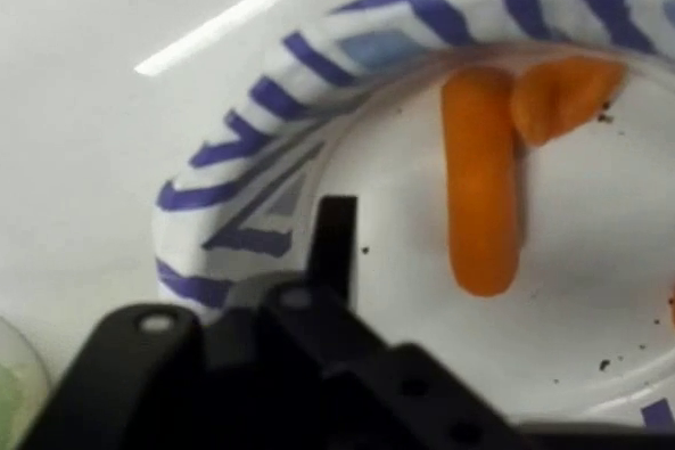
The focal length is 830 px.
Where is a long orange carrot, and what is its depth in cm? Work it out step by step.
Pixel: (478, 87)
Edge pixels: (475, 67), (487, 296)
Span in pixels = √((487 - 475)² + (296 - 67)²) = 229 px
Real span ≈ 5.0 cm
Distance = focal length · real span / span in pixels = 830 · 5.0 / 229 = 18.1 cm
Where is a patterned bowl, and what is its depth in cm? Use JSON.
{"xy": [315, 113], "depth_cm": 14.8}
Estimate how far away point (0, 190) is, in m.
0.20
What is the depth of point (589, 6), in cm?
12.3
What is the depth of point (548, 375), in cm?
20.9
